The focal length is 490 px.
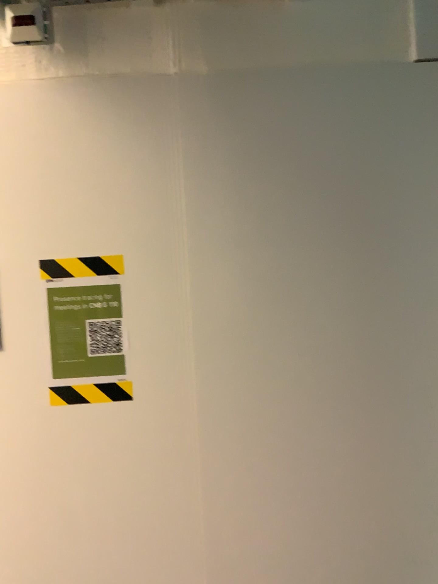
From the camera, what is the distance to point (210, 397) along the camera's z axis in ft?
4.04

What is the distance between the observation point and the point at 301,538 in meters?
1.24

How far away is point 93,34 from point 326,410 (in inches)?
43.9

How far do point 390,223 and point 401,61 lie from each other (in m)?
0.40

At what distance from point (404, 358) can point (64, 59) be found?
1139mm

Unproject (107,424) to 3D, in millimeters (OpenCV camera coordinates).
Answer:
(-282, 353, 1236)

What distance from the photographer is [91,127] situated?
3.96 feet

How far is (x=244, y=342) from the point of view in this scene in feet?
4.03

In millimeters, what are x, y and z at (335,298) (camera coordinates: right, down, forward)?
(294, 33, 1216)

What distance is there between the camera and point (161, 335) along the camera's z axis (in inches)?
48.4

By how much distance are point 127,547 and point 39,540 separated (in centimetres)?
23

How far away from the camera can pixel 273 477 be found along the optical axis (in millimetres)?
1233

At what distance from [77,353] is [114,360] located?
0.31 feet

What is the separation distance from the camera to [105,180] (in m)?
1.21

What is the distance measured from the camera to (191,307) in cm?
123

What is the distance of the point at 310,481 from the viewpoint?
48.5 inches

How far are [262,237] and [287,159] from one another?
0.20 m

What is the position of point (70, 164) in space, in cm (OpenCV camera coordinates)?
(-37, -30, 121)
